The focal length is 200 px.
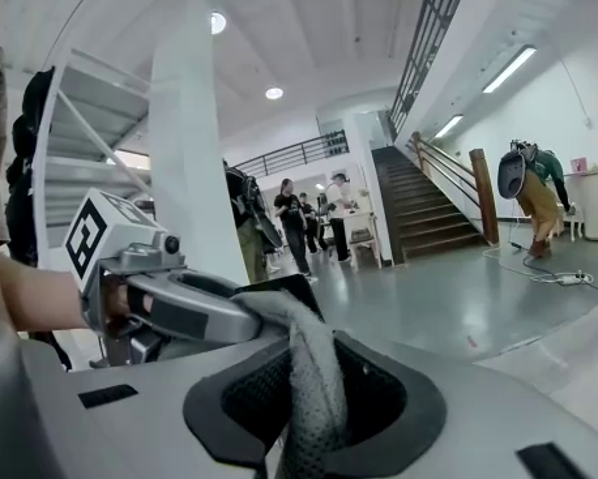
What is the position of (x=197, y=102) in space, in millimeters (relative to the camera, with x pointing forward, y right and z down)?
(740, -467, -611)

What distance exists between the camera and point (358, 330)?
119.1cm

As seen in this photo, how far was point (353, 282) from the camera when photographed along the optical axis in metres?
2.122

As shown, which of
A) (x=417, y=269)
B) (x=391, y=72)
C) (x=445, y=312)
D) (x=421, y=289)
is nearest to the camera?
(x=445, y=312)

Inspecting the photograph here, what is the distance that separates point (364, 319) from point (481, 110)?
14.972ft

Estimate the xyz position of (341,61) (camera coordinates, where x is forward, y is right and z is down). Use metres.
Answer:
(5.242, 1.307, -6.078)

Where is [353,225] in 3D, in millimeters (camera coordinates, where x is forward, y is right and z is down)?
(2759, 781, -208)

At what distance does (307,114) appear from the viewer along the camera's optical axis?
6.101 m

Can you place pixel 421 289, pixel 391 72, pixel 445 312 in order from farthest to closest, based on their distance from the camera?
1. pixel 391 72
2. pixel 421 289
3. pixel 445 312

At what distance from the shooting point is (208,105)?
2.655 ft

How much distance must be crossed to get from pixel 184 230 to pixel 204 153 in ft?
1.113

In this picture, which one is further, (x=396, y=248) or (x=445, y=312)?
(x=396, y=248)

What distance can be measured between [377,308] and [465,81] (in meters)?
3.570

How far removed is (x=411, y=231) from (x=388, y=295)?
1.514m

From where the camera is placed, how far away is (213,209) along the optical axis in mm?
780

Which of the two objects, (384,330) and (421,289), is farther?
(421,289)

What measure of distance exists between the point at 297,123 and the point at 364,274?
6078 mm

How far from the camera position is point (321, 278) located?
8.575 ft

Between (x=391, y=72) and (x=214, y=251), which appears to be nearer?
(x=214, y=251)

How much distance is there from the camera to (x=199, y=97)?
29.43 inches

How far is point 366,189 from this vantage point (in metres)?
2.675

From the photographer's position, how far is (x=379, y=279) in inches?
78.32

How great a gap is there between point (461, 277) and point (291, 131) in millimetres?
6729
